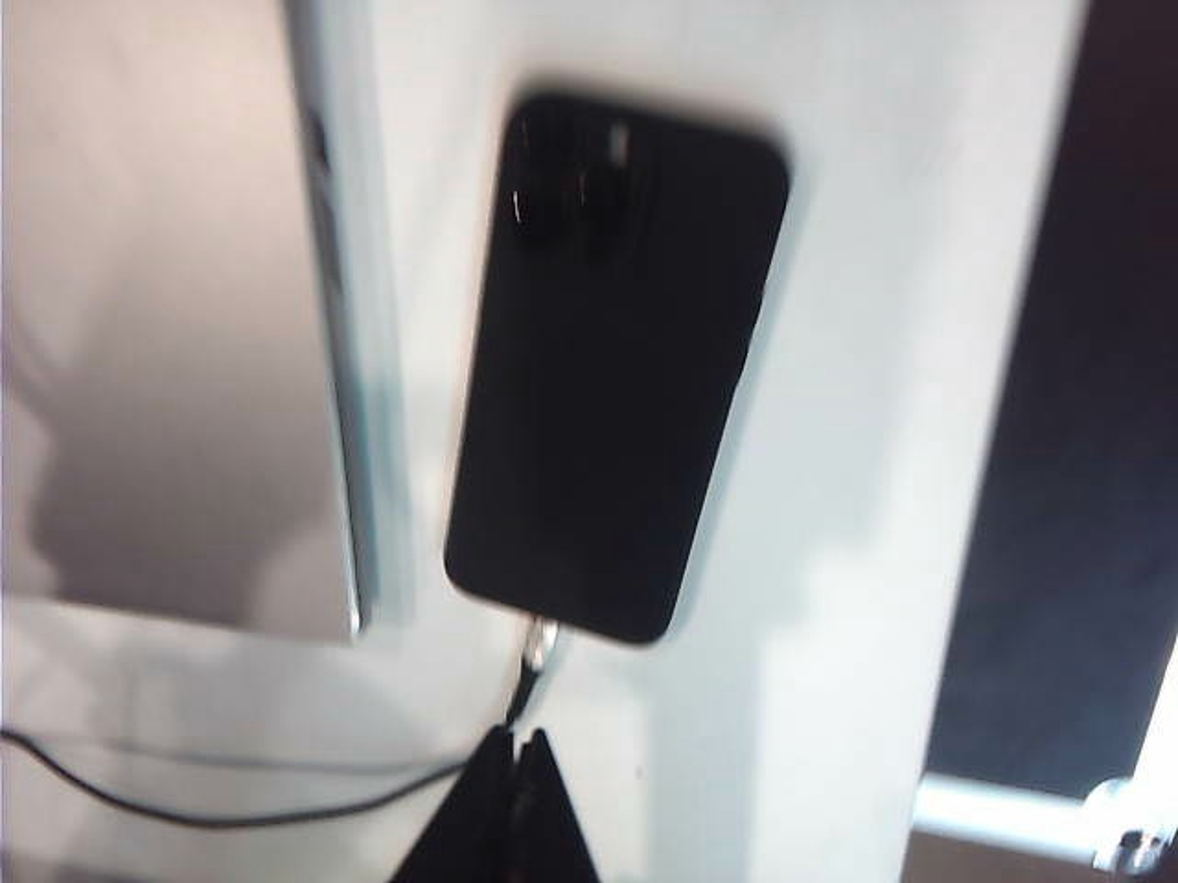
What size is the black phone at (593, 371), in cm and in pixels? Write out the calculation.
Actual span ≈ 15.7 cm
Edges: (535, 611), (658, 110)
Span in pixels = √((658 − 535)² + (611 − 110)²) = 516 px
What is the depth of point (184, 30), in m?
0.221
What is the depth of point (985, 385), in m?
0.229
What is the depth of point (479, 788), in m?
0.085
